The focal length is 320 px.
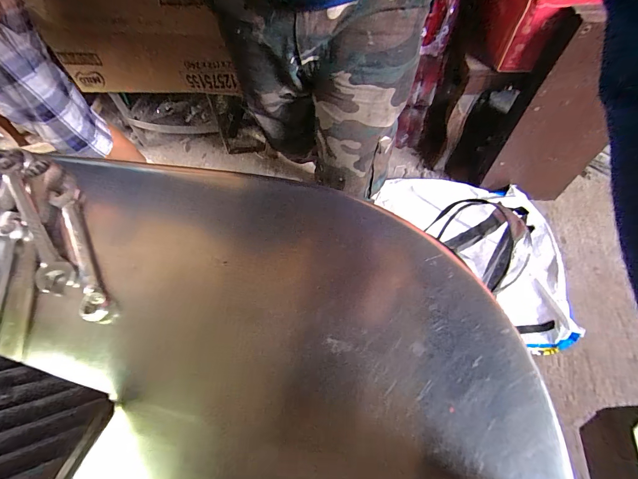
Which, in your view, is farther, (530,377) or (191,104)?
(191,104)

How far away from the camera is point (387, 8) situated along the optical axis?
17.35 inches

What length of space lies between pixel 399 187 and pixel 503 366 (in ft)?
3.30

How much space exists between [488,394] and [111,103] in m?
1.79

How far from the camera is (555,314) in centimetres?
95.0

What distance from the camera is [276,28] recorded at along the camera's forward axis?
47.4cm

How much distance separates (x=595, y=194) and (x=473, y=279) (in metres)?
1.29

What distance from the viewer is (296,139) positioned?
2.449ft

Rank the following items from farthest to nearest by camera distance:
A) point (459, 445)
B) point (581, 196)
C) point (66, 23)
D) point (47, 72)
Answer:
point (581, 196)
point (66, 23)
point (47, 72)
point (459, 445)

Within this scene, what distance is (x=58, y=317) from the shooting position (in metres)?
0.25

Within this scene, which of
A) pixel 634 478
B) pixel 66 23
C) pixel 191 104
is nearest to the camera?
pixel 634 478

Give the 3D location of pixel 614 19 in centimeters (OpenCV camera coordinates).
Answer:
(12.1, -9.0, 12.9)

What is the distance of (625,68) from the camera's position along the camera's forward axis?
4.74 inches

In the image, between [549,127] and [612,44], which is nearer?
[612,44]

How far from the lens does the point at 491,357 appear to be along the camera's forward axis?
21.3 centimetres

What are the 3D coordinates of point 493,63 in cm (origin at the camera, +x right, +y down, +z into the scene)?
(47.2, -47.4, 84.9)

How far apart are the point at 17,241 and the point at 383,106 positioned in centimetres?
51.2

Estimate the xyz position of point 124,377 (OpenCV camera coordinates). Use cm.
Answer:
(-13.9, 9.8, 22.5)

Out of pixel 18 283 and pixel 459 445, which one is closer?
pixel 459 445

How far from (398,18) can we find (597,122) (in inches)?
27.78

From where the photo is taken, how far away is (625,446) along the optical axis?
0.47m

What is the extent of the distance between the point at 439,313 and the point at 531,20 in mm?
866

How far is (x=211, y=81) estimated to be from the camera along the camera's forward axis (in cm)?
102.6
